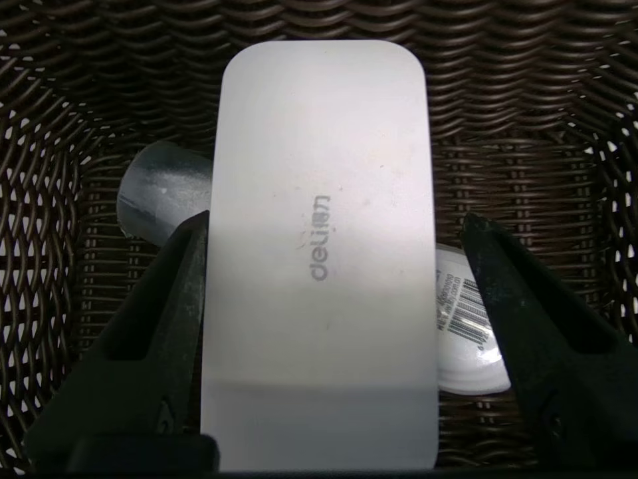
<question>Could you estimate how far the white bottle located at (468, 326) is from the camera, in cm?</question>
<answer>The white bottle located at (468, 326) appears at a camera distance of 13.7 centimeters.</answer>
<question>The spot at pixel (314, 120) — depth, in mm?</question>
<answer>From where the picture was taken, the spot at pixel (314, 120) is about 119 millimeters away.</answer>
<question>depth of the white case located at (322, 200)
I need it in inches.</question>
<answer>The range from the camera to the white case located at (322, 200) is 4.5 inches.</answer>
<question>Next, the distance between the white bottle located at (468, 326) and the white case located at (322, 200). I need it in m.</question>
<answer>Taking depth into account, the white bottle located at (468, 326) and the white case located at (322, 200) are 0.064 meters apart.</answer>
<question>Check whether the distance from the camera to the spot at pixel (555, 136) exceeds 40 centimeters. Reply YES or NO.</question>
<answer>NO</answer>
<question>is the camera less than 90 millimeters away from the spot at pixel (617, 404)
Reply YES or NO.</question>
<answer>YES</answer>
